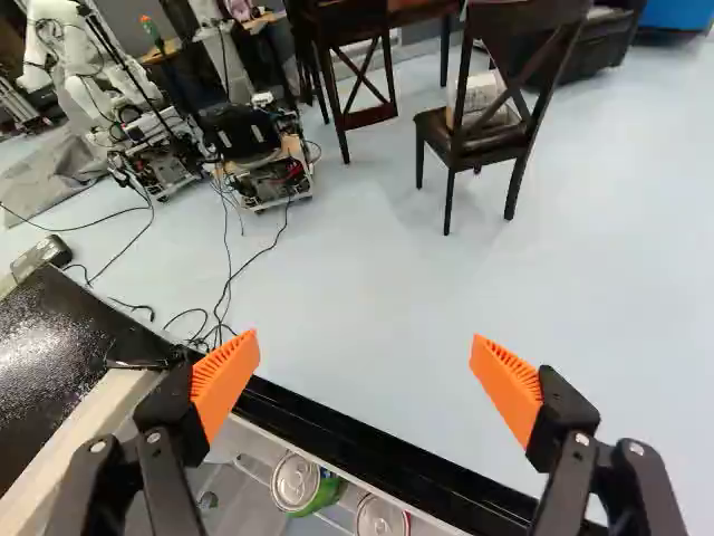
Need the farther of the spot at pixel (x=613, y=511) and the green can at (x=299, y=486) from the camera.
The green can at (x=299, y=486) lies farther out.

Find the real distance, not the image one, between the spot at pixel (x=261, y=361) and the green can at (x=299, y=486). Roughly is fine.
I get 38 inches.

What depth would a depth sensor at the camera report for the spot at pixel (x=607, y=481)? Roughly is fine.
4 inches from the camera.

